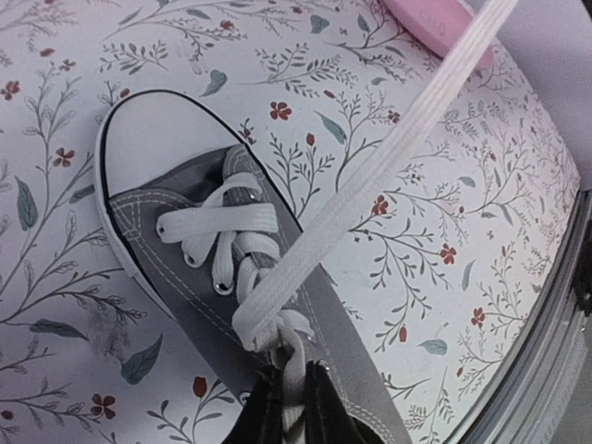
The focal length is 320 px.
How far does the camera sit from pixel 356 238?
202 mm

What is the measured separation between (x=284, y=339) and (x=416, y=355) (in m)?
0.15

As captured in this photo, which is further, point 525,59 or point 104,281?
point 525,59

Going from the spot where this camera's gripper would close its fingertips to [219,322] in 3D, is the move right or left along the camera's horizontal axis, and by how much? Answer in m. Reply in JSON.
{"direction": "left", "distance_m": 0.029}

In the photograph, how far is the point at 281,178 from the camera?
7.70 inches

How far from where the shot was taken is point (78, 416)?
0.12 m

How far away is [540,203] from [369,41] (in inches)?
11.44

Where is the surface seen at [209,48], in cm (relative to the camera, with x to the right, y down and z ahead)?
(-6.2, -12.6, 20.7)

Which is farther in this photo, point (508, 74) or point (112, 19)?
point (508, 74)

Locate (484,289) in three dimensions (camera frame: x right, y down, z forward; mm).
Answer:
(165, 62, 235)

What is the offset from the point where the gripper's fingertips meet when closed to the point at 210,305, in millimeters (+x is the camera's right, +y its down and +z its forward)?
(-32, -18, 23)

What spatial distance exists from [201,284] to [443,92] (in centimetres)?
10.7

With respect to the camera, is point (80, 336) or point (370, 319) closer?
point (80, 336)

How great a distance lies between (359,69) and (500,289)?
0.783 ft

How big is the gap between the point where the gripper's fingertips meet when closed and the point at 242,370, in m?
0.03

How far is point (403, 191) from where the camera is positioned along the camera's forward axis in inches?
9.05

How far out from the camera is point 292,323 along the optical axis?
0.10 m

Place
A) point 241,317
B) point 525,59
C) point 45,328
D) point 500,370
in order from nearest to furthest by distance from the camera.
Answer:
point 241,317, point 45,328, point 500,370, point 525,59

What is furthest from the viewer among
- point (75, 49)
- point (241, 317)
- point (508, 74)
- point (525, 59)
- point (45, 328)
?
point (525, 59)

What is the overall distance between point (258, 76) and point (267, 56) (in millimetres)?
24

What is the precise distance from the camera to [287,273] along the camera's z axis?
0.279 feet

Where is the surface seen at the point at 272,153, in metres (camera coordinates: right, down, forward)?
(-0.013, -0.041, 0.199)

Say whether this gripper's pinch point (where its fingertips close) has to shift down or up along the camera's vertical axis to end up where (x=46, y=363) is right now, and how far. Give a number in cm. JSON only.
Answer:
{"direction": "down", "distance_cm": 2.4}

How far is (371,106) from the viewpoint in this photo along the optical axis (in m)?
0.24

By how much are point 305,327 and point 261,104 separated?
155 mm

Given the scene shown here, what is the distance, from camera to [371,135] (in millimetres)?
234

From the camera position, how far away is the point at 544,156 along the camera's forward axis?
36.6 cm
